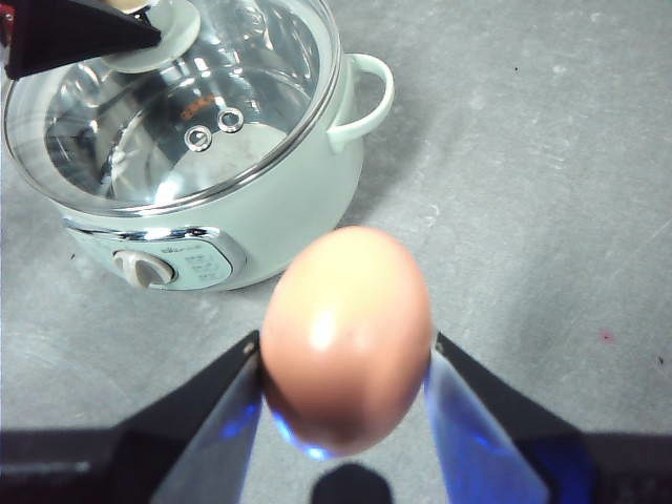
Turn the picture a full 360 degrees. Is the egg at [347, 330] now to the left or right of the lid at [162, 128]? right
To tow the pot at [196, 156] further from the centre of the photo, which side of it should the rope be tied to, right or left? left
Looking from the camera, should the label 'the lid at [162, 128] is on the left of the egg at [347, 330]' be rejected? no
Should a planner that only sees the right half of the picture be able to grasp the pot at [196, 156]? no
